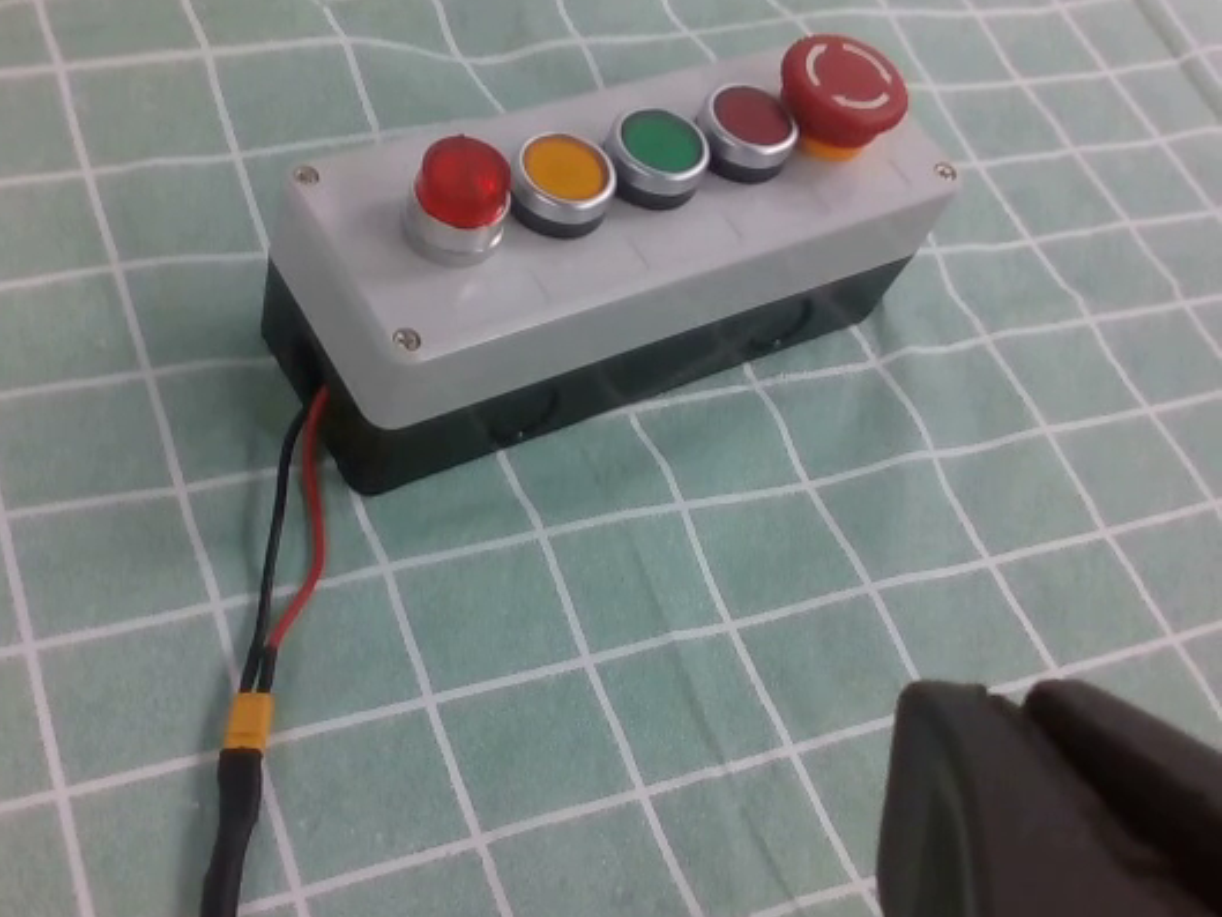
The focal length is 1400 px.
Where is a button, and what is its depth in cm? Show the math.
Location: (751, 130)
Opposite edges: (705, 133), (795, 133)
Size in the image = 795 - 705 = 90 px
Physical size ~ 2.7 cm
Distance from the camera = focal length * physical size / size in the image = 1400 * 2.7 / 90 = 42.0 cm
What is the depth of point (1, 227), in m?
0.43
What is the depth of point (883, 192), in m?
0.42
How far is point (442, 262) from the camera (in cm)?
36.5
